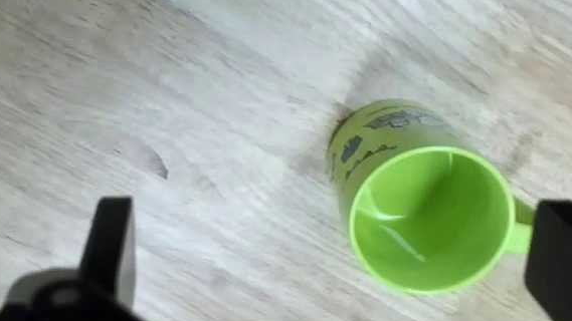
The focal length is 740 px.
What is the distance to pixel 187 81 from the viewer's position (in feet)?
1.505

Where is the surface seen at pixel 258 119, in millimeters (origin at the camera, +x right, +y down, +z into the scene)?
(-18, -26, 472)

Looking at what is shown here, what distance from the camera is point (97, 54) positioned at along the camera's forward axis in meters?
0.448

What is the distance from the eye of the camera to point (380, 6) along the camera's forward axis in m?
0.454

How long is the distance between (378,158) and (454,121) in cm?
11.0

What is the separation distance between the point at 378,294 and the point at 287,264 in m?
0.067

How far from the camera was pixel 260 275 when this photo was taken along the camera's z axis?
510mm

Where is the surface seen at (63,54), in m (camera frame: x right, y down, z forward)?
(-0.139, -0.066, 0.446)

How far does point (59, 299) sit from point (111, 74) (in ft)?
1.174

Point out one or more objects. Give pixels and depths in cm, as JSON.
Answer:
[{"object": "mug", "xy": [430, 219], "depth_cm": 47.7}]

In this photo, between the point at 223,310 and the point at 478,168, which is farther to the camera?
the point at 223,310

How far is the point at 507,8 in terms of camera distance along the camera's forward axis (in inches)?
18.16

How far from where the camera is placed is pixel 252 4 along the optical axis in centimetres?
44.6

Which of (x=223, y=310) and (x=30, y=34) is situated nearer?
(x=30, y=34)

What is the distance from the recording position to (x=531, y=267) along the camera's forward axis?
169 millimetres

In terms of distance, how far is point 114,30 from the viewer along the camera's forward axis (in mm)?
444

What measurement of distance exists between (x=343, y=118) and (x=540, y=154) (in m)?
0.129

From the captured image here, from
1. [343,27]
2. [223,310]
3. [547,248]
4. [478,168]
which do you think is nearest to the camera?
[547,248]
